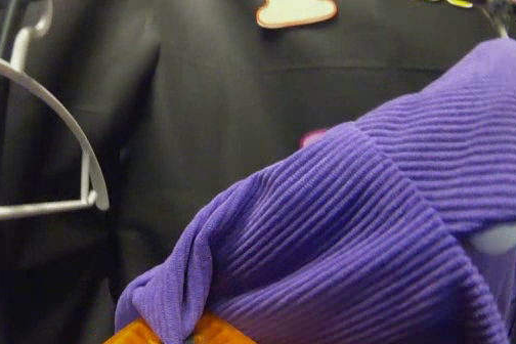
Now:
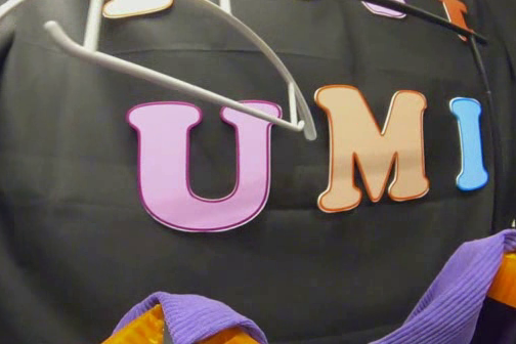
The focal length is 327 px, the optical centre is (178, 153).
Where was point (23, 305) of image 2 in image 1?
out of view
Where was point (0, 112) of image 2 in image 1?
[153, 143]
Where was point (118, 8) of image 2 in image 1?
[274, 16]
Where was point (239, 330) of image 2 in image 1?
on the gripper
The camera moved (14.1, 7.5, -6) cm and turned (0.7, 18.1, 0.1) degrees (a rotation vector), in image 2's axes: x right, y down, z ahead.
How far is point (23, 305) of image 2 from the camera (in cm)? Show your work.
Same point in image 1: out of view, so can't triangulate
Estimated depth: about 53.6 cm
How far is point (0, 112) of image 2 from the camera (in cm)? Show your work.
Same point in image 1: (153, 143)
Lens distortion: too large to triangulate
Estimated depth: about 58.3 cm
